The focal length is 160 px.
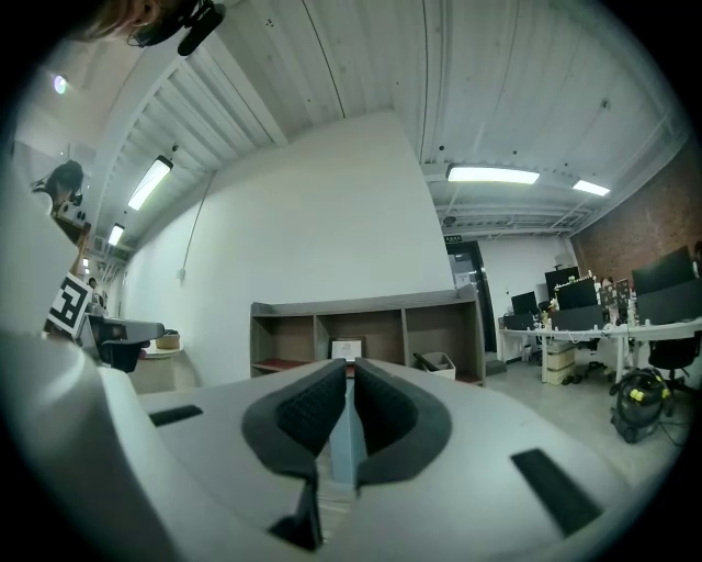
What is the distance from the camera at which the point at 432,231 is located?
0.682m

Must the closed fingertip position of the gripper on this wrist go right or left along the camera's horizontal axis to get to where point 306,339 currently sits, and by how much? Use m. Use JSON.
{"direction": "left", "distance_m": 0.187}

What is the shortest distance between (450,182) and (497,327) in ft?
9.103

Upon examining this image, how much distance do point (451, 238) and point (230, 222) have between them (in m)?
3.287

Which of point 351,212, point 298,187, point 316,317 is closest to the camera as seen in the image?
point 316,317

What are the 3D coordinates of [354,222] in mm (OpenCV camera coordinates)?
(16, -273, 770)

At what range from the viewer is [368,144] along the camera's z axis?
0.900m

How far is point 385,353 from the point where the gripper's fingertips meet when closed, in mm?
559

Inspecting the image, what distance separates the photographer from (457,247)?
9.871 feet

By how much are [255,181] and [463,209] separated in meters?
2.627

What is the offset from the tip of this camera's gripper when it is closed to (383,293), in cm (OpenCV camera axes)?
(13.7, 0.6, 55.7)

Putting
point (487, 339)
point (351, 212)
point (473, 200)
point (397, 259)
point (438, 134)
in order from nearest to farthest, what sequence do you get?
point (397, 259), point (351, 212), point (438, 134), point (473, 200), point (487, 339)

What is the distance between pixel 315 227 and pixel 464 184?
84.96 inches

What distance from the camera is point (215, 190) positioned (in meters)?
1.184

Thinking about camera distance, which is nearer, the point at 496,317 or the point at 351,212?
the point at 351,212

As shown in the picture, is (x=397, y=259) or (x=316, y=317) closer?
(x=316, y=317)

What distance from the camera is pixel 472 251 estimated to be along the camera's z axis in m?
2.929

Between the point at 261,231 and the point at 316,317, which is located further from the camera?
the point at 261,231

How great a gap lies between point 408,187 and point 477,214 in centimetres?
223.1

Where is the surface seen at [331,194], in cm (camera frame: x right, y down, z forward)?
(-10.7, -46.0, 84.2)

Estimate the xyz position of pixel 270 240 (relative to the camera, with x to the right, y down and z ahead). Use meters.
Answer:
(-0.451, -0.212, 0.855)

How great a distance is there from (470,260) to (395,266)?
315.0 cm

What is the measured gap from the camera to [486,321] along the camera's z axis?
8.527 feet

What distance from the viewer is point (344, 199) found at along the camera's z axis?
816mm

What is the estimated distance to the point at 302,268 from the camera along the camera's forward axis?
76.8 cm

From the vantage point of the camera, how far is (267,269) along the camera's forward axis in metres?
0.813

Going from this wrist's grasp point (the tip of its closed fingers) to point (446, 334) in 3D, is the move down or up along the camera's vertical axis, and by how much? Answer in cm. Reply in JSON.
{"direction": "down", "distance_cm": 15.7}
